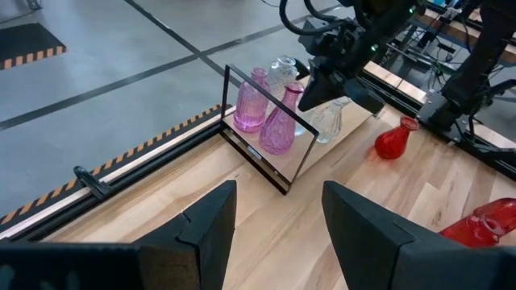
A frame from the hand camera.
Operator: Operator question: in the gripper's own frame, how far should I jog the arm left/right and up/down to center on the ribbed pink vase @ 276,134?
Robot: It's 2.1 cm right and 8.8 cm down in the gripper's frame.
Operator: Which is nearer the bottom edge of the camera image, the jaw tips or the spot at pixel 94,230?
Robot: The spot at pixel 94,230 is nearer the bottom of the camera image than the jaw tips.
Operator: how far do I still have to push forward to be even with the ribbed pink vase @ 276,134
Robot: About 37.0 cm along the axis.
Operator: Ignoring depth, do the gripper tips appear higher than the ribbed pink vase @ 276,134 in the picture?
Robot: No.
